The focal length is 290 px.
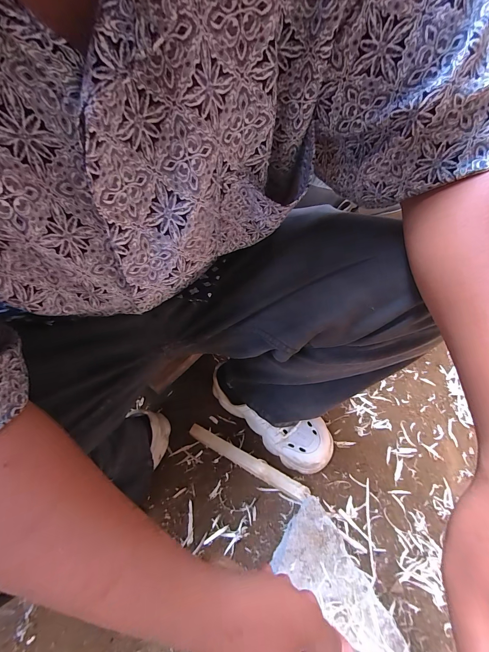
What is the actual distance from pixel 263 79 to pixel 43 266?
0.182m

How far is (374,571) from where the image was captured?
0.431m

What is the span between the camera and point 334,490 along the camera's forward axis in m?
0.500

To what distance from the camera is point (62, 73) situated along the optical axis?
0.431ft

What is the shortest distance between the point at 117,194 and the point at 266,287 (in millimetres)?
187

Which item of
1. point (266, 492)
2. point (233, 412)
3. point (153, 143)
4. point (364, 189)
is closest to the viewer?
point (153, 143)

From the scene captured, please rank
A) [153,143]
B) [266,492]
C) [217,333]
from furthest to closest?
1. [266,492]
2. [217,333]
3. [153,143]

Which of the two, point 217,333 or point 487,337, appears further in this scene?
point 217,333

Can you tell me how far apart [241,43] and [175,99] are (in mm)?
48

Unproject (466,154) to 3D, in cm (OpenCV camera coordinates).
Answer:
(15.5, -12.0, 20.1)

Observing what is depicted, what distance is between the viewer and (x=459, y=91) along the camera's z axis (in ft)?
0.572

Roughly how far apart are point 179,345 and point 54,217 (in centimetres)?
22.2

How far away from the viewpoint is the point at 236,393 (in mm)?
561

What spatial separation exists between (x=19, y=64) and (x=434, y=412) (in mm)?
729

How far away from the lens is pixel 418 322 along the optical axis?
0.861 ft

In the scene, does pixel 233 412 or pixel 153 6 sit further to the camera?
pixel 233 412

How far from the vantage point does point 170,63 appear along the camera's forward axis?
15.4cm

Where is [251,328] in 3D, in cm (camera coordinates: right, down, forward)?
(0.8, 0.3, 34.0)

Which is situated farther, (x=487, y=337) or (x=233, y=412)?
(x=233, y=412)

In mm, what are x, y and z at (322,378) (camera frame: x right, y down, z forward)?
(107, 72, 397)

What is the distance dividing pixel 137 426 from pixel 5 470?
388 mm

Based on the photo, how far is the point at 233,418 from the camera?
637 mm

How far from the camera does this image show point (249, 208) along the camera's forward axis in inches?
9.79
